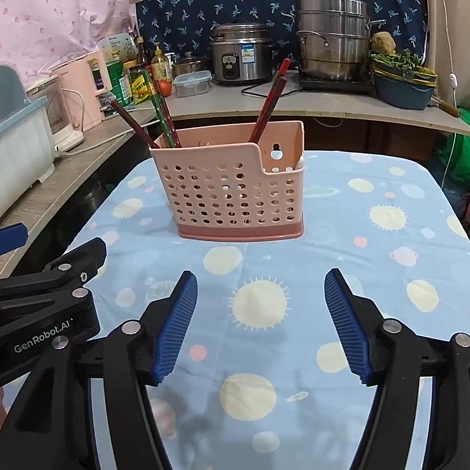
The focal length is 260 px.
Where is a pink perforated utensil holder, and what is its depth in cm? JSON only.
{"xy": [230, 189], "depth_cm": 31.2}
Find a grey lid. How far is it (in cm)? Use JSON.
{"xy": [313, 2], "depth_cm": 65.3}
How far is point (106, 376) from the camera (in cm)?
5.0
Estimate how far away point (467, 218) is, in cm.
79.4
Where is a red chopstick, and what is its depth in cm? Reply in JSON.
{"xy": [264, 114], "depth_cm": 29.8}
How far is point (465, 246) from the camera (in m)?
0.31
